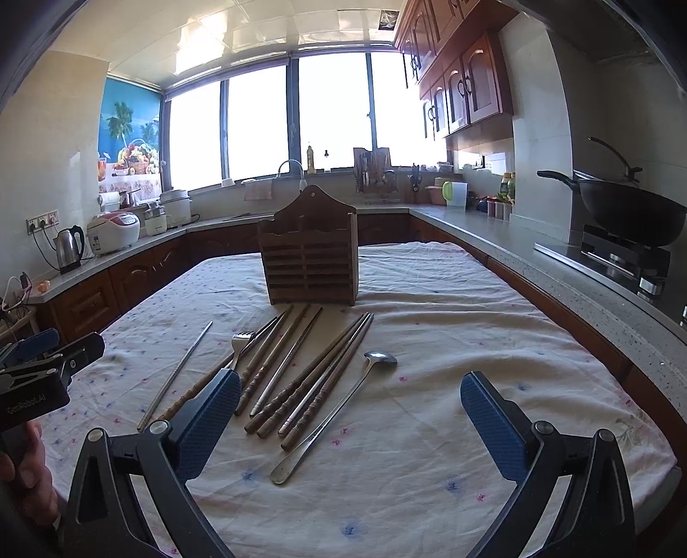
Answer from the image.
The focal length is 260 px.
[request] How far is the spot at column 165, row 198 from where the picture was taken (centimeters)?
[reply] Around 160.1 cm.
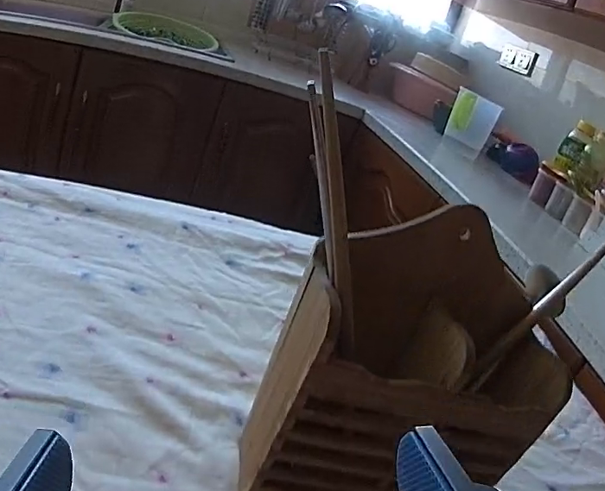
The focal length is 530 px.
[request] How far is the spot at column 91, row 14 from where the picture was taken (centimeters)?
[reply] Around 142.7 cm.
